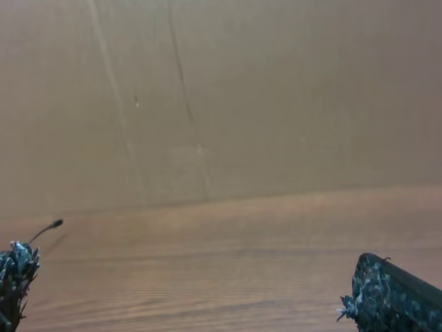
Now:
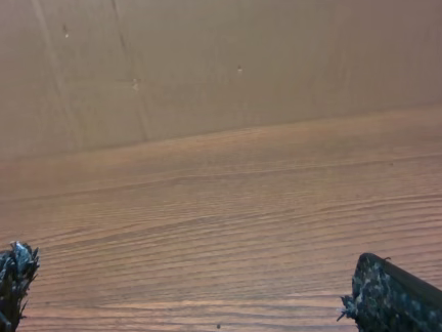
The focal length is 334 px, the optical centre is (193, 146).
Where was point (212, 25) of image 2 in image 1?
[275, 97]
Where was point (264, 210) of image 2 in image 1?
[334, 297]
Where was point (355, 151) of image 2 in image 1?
[426, 230]
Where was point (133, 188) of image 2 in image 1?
[200, 256]
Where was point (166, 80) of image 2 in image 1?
[228, 146]
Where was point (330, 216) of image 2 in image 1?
hidden
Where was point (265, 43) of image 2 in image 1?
[328, 114]
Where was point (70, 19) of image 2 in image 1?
[141, 92]
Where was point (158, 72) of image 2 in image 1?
[221, 138]
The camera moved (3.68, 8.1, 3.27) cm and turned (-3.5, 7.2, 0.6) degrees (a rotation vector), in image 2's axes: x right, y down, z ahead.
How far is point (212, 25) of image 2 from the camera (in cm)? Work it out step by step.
Match in image 1: (275, 97)
Lens distortion: small
Corrected for the turn = (275, 97) rotated by (3.5, -7.2, -0.6) degrees = (232, 77)
Shift in y = 77 - 25 = 52 px
Pixels from centre = 77 - 146 = -69 px
Depth = (focal length * move down - pixels from centre * move ahead) / shift = (334 * 8.1 - (-69) * 3.27) / 52 = (2705.4 - (-225.63)) / 52 = 2931.03 / 52 = 56.4 cm
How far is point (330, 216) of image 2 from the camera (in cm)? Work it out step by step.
Match in image 1: hidden, so can't triangulate
Depth by eye ~ 37.1 cm
